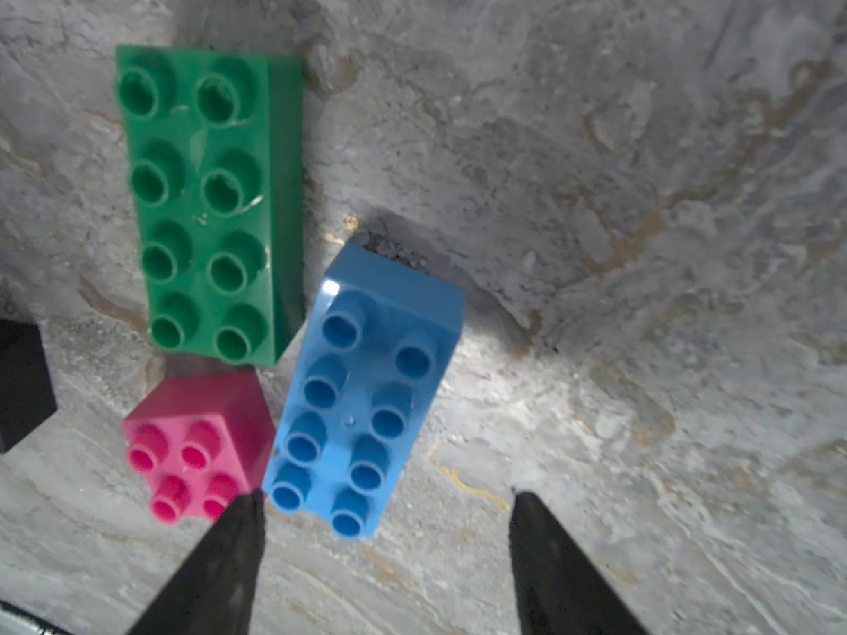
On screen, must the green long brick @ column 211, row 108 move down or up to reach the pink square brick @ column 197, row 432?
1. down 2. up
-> 1
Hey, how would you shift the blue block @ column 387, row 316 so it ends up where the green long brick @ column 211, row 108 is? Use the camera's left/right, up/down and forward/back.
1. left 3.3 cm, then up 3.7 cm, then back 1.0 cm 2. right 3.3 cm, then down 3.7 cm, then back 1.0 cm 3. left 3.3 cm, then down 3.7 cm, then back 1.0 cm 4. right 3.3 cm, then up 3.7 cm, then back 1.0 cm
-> 1
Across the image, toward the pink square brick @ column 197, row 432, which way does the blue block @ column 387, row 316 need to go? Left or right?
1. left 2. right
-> 1
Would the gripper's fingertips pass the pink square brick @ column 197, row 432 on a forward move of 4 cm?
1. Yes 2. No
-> 1
